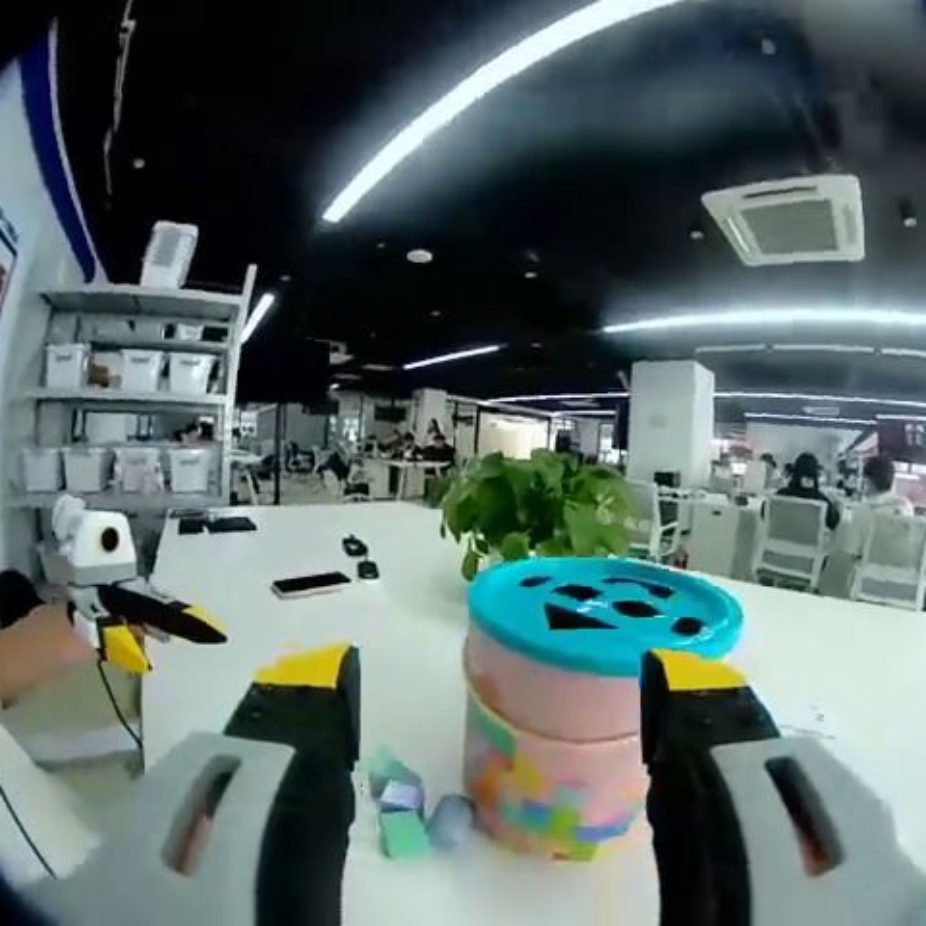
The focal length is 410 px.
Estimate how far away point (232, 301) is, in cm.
177.9
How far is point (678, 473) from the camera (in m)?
4.608
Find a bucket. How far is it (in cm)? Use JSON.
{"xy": [550, 772], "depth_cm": 19.4}
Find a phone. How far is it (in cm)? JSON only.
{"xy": [307, 581], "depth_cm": 75.0}
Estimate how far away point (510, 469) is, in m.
0.641
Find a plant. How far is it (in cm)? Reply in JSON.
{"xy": [541, 506], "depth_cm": 64.7}
